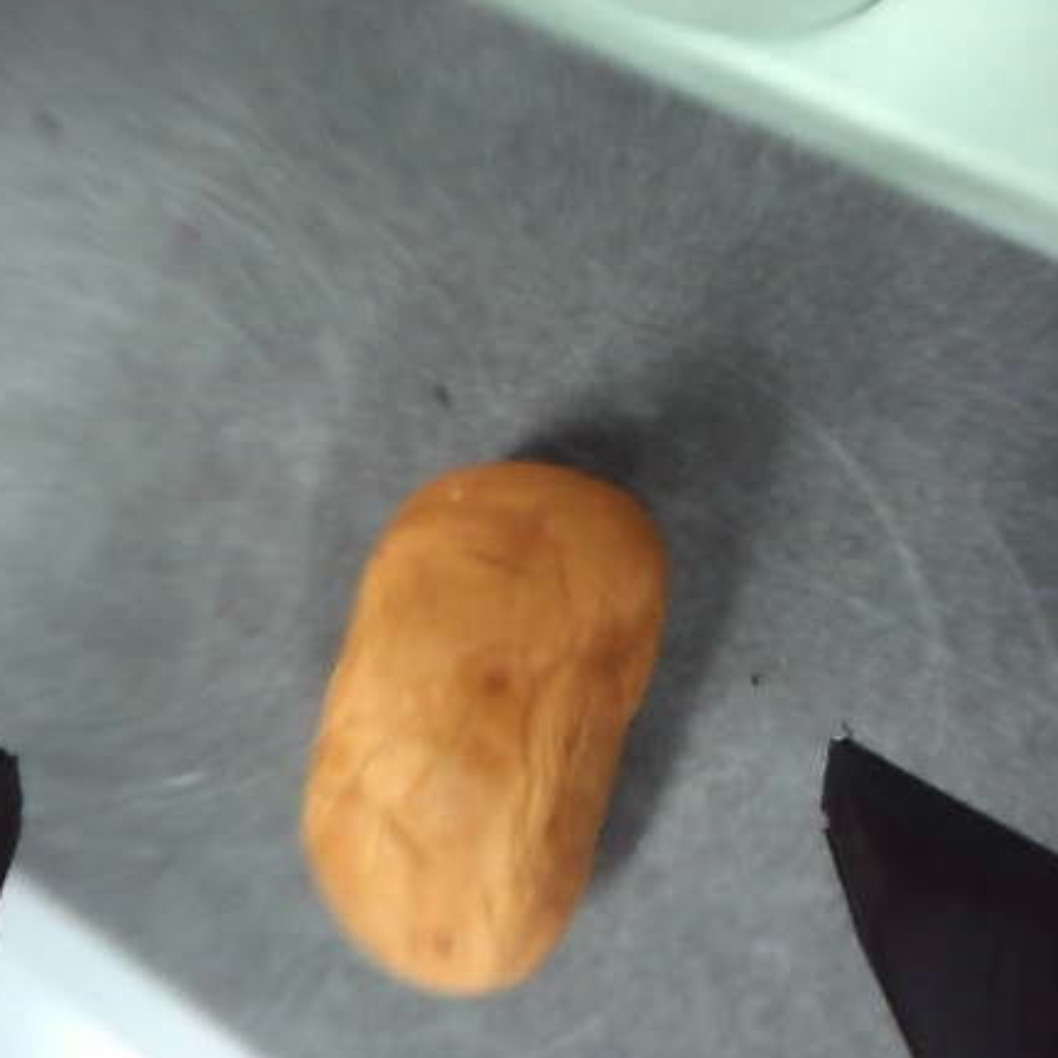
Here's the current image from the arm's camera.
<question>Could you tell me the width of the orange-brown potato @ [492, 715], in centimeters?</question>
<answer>roughly 4.9 cm</answer>
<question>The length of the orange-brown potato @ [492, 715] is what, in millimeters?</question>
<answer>Approximately 90 mm.</answer>
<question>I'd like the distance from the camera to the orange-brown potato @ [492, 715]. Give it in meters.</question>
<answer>Its depth is about 0.168 m.</answer>
